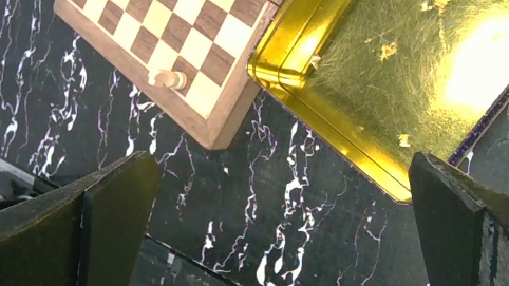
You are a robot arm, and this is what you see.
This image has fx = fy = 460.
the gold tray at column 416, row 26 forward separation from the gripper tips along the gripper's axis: 19.0 cm.
